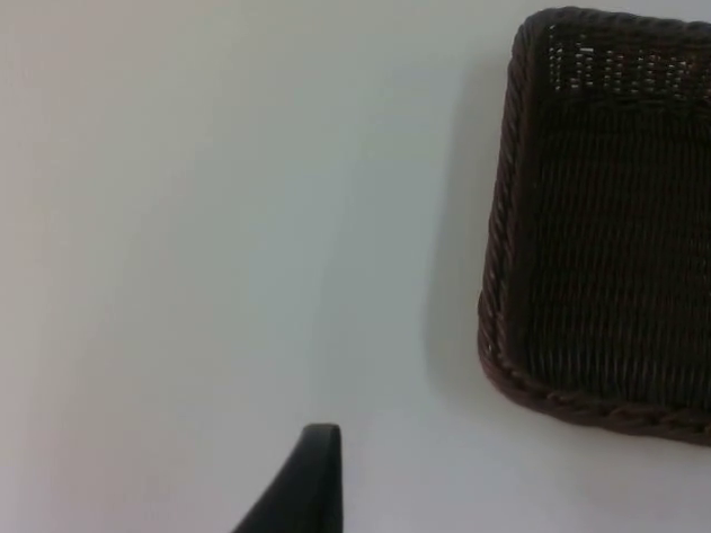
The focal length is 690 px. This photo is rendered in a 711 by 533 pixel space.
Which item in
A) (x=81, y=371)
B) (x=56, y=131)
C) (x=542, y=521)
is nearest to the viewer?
(x=542, y=521)

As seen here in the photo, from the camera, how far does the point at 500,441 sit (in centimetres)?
40.2

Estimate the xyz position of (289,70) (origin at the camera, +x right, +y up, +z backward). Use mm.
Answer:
(-53, 156, -555)

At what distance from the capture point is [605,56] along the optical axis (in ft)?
1.59

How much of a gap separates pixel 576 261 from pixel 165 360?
27.0cm

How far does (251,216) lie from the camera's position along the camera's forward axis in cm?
48.5

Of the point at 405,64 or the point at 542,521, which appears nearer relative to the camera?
the point at 542,521

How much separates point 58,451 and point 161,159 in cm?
21.7

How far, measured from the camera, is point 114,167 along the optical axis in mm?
509

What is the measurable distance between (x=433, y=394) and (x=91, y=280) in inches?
9.29

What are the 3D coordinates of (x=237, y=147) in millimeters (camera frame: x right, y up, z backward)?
(-88, 89, -517)

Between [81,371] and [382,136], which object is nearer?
[81,371]

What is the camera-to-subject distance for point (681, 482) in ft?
1.28

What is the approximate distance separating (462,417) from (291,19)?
1.191 ft

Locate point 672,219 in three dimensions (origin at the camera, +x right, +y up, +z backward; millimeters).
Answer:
(211, 31, -464)

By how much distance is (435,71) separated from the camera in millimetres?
552

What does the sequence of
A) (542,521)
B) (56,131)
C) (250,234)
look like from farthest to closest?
(56,131)
(250,234)
(542,521)

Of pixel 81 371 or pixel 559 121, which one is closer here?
pixel 81 371

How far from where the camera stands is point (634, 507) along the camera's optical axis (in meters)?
0.38

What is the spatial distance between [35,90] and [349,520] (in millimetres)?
406

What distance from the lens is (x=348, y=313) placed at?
0.45 meters

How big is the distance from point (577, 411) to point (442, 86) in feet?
0.97

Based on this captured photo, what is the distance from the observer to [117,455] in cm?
40.2
